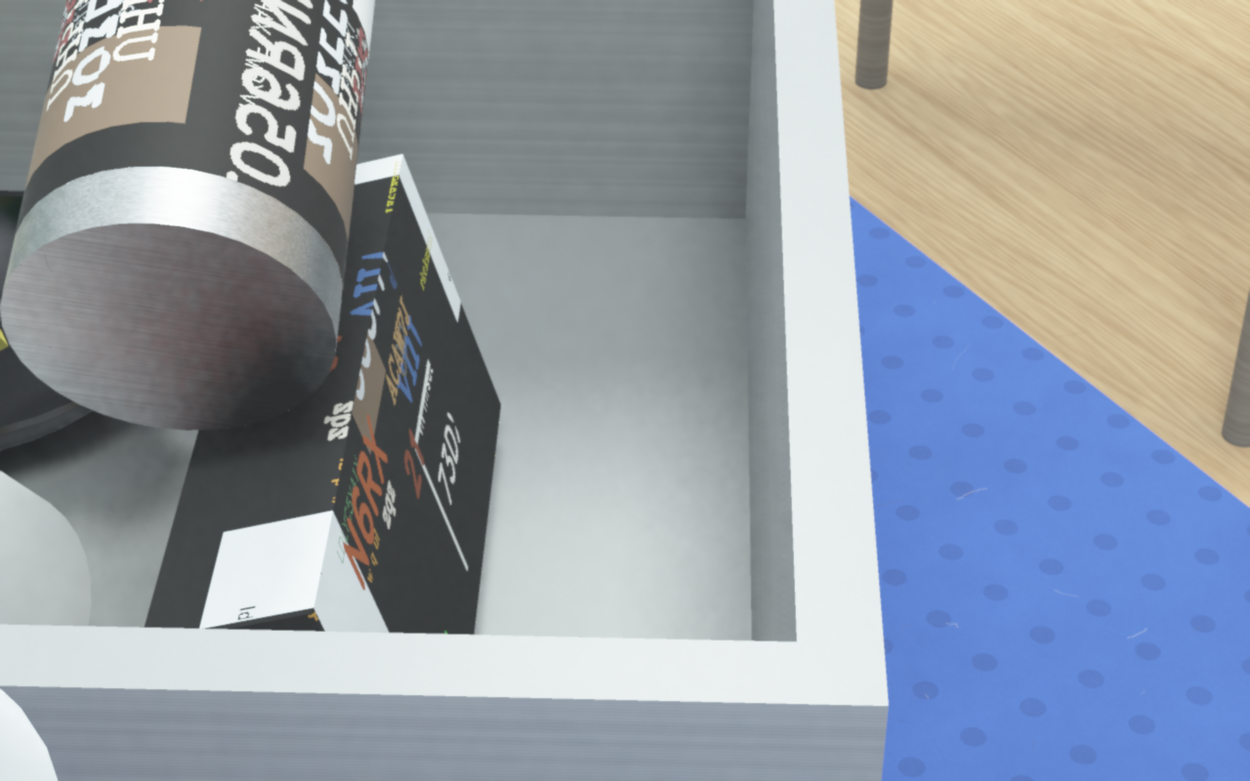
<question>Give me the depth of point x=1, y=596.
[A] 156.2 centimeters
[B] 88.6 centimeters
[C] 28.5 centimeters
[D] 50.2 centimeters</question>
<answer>D</answer>
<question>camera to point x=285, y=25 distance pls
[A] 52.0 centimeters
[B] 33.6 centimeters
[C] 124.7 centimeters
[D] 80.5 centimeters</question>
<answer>A</answer>
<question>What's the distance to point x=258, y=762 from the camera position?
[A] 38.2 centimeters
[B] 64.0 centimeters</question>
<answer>A</answer>
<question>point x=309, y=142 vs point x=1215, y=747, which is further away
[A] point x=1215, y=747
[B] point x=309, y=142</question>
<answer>A</answer>
